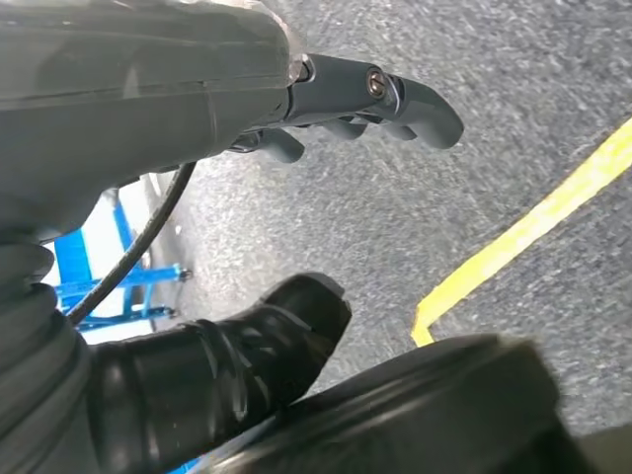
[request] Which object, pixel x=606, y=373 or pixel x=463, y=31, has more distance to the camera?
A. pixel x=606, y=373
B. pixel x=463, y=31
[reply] B
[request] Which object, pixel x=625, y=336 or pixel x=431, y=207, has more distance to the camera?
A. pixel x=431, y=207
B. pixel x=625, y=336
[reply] A
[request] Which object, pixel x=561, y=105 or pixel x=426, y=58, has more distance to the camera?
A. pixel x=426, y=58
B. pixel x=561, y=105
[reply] A
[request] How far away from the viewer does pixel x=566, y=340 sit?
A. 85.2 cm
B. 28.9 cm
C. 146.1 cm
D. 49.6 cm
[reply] B
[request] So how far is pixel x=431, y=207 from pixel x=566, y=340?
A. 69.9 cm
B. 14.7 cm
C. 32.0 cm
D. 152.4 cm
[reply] B
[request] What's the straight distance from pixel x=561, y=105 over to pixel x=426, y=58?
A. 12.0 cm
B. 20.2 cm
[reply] A
